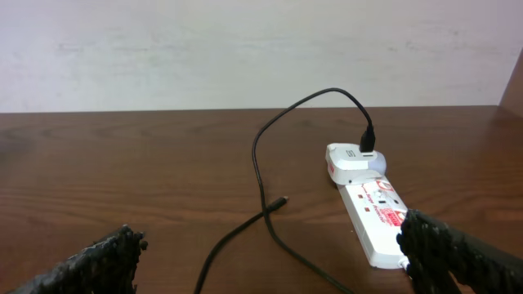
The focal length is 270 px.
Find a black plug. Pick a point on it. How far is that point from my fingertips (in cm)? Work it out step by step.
Where the fingertips would meet: at (258, 243), depth ≈ 9.5 cm
Black plug: at (368, 142), depth ≈ 33.9 cm
Ahead = object depth - fingertip depth = 33.9 - 9.5 = 24.4 cm
Right of the fingertips ≈ 14.0 cm
Down from the fingertips ≈ -3.9 cm
Straight-line distance = √(ahead² + right² + down²) = √(24.4² + 14.0² + (-3.9)²) = 28.4 cm
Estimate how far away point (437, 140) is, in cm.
47.5
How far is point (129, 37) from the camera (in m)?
0.536
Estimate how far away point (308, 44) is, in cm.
53.9
